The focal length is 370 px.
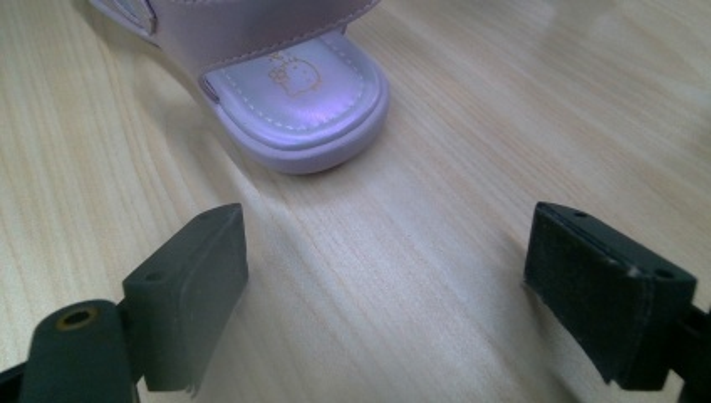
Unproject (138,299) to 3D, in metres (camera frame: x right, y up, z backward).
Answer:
(-0.035, -0.016, -0.059)

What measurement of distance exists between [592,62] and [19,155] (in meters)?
0.215

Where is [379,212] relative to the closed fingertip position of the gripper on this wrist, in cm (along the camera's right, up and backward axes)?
(-0.1, 0.3, -0.1)

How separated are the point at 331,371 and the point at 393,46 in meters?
0.124

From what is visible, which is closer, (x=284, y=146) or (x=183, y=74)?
(x=284, y=146)

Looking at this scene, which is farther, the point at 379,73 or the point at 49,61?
the point at 49,61

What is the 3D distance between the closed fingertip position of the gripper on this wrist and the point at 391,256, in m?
0.011

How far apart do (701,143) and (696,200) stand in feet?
0.083

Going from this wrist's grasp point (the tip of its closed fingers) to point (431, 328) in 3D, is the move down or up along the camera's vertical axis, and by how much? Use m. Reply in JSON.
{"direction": "down", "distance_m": 0.027}

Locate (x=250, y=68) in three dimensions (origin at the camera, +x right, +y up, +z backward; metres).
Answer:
(-0.035, 0.044, -0.121)

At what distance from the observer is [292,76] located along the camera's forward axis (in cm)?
11.8

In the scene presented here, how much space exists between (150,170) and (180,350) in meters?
0.079

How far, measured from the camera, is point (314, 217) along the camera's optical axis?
11.3 centimetres

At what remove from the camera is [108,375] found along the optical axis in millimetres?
48

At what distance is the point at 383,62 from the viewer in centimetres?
14.6

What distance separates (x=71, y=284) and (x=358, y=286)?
81 mm

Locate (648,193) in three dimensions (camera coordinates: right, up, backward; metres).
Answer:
(0.093, 0.002, -0.115)

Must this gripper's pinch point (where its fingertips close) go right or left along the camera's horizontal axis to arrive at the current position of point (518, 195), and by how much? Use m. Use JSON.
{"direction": "right", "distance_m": 0.043}

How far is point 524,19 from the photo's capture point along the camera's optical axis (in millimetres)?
158

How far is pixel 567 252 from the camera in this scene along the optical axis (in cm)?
7.2

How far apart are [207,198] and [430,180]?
0.235 ft

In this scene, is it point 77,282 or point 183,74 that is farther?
point 183,74

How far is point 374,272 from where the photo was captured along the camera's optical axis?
0.104 metres

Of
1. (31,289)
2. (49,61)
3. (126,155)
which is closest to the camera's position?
(31,289)

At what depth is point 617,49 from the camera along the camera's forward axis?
14.8cm

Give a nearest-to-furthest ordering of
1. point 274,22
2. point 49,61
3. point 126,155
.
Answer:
1. point 274,22
2. point 126,155
3. point 49,61

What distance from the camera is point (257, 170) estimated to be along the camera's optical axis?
0.397 feet
